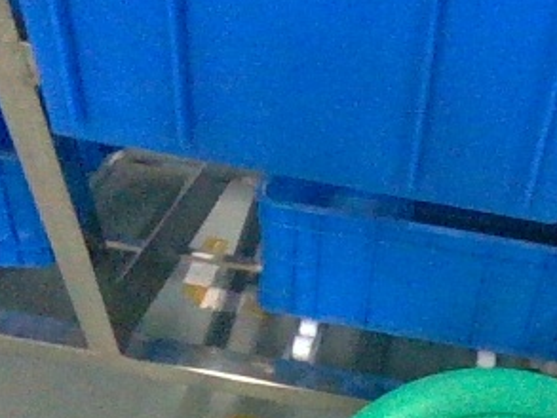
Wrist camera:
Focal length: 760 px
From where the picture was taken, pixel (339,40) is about 39 cm away.
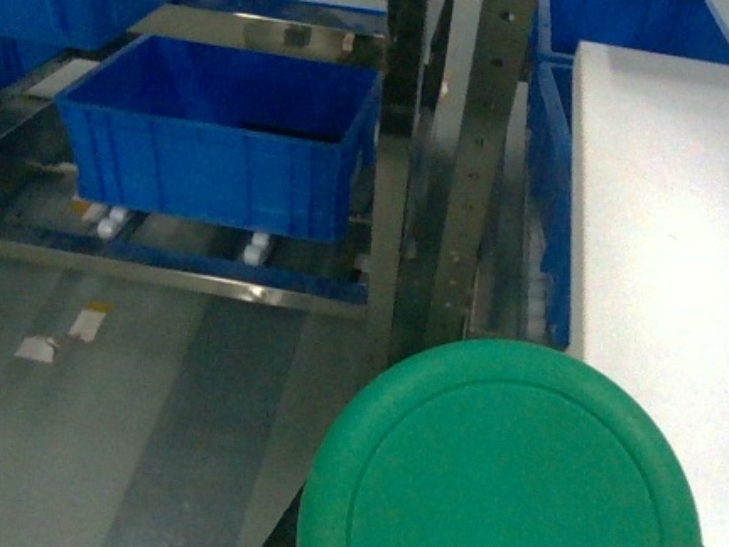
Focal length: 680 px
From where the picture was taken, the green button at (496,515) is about 6 cm away.
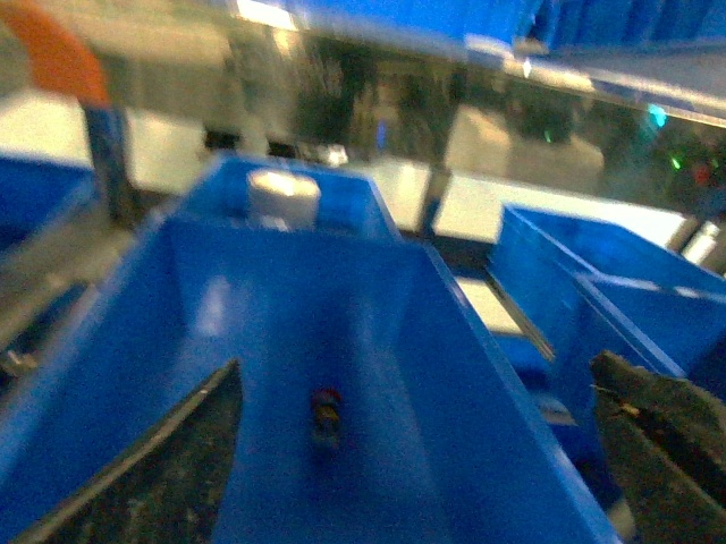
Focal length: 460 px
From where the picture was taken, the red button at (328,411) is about 50 cm away.
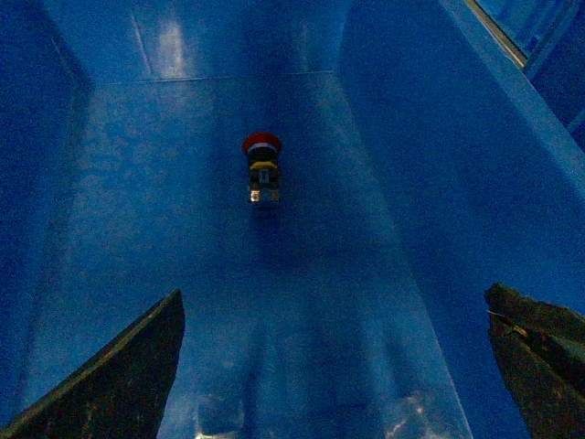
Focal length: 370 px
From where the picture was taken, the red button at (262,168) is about 33 cm away.
